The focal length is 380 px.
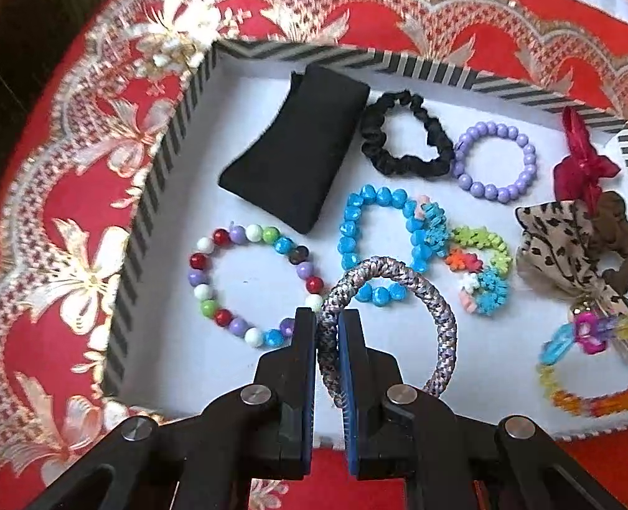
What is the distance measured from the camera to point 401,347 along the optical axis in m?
0.19

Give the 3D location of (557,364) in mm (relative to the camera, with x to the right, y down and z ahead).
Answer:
(144, 68, 188)

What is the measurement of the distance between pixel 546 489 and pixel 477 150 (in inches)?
9.06

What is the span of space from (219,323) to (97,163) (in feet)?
0.47

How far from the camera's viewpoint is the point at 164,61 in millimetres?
260

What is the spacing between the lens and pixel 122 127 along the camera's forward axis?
0.24 meters

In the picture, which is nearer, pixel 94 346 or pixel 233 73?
pixel 94 346

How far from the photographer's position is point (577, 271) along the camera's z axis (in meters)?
0.18

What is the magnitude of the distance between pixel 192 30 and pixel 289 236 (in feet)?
0.67

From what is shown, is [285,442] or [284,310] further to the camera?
[284,310]

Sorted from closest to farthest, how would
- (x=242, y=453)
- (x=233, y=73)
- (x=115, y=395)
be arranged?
(x=242, y=453) < (x=115, y=395) < (x=233, y=73)

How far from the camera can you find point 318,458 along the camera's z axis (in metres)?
0.17

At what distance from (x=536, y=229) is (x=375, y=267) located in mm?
117

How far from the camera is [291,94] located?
0.21 m

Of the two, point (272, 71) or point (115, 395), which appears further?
point (272, 71)

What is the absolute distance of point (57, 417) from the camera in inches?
6.66

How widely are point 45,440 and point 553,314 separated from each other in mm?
310

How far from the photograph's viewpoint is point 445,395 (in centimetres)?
18.3

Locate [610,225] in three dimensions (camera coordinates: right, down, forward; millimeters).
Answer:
(184, -15, 187)

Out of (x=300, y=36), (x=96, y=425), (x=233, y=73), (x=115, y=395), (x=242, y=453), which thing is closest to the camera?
(x=242, y=453)

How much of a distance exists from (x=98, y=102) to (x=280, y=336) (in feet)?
0.73

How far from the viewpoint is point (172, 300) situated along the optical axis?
192 mm

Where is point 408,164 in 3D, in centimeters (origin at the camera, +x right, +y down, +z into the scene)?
(5.7, -5.4, 22.1)
